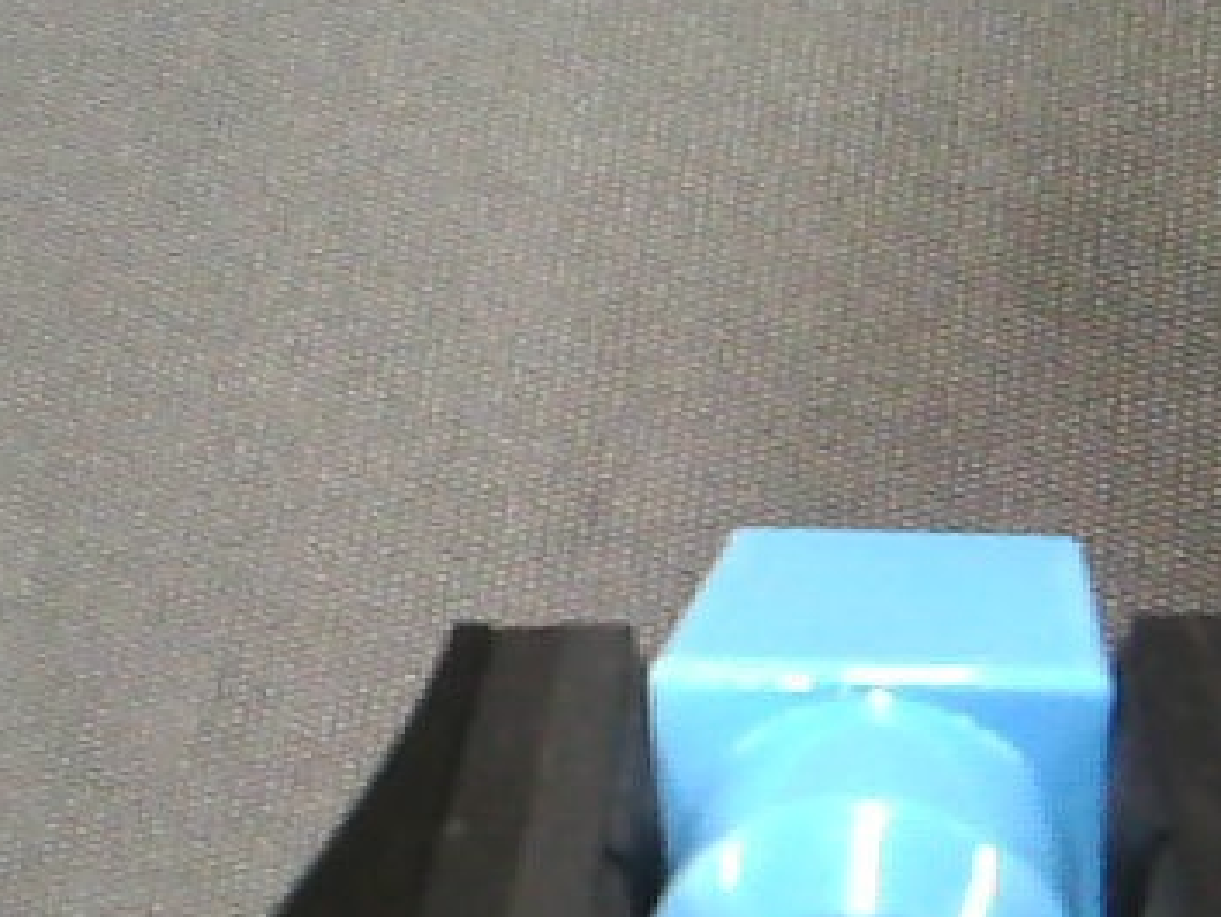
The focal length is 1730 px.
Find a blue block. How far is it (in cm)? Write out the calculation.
Pixel: (880, 704)
Endpoints: (662, 817), (1101, 828)
Apparent size = √((1101 − 662)² + (828 − 817)²) = 439 px
Real size ≈ 2.5 cm
Distance = focal length × real size / apparent size = 1730 × 2.5 / 439 = 9.9 cm
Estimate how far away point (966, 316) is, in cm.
26.6
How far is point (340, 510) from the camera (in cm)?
27.1
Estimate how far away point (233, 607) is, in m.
0.27
